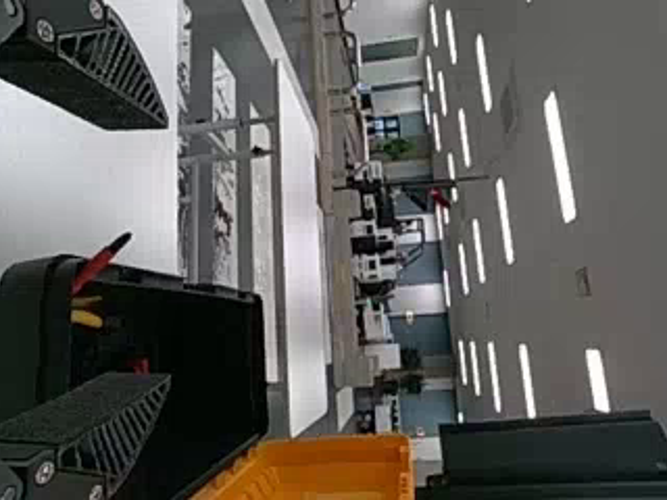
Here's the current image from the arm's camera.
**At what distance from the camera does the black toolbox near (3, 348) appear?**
245 mm.

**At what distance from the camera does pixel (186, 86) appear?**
2483 mm.

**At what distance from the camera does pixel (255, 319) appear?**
580 mm.

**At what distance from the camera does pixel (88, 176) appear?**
495 mm.

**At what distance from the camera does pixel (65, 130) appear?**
468 mm.

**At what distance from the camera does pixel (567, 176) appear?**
4146 mm.

